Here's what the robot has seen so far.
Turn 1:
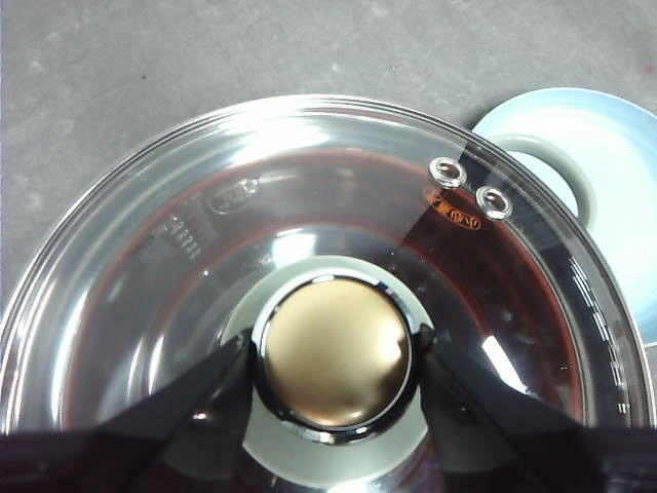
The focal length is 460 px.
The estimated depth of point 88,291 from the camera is 18 centimeters.
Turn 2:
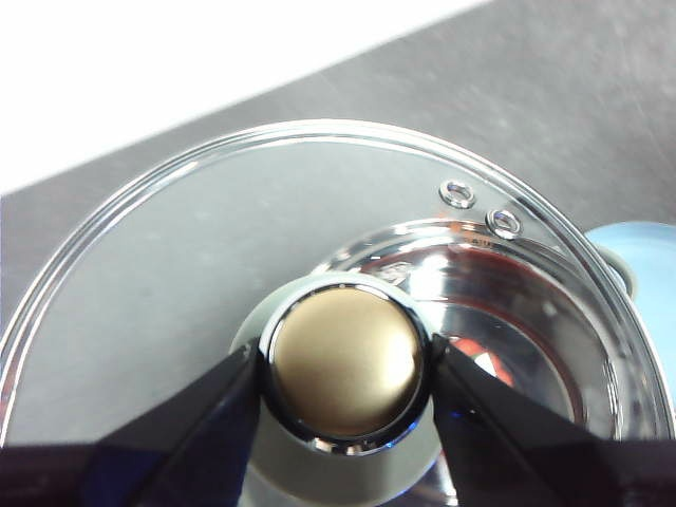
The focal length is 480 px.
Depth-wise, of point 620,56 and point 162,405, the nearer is point 162,405.
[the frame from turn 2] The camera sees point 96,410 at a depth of 49 centimeters.
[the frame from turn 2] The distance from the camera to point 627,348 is 18 centimeters.
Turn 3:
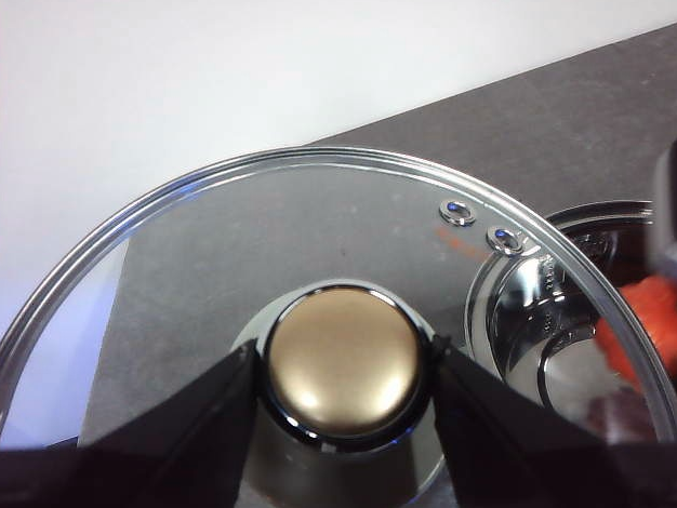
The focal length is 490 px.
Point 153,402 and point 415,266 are 34 centimeters apart.
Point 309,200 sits 63 centimeters from the camera.
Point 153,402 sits 56 centimeters from the camera.
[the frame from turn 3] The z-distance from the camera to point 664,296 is 32 centimeters.
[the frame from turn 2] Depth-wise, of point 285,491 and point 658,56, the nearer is point 285,491.
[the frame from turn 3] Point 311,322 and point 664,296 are 30 centimeters apart.
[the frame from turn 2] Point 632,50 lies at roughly 71 centimeters from the camera.
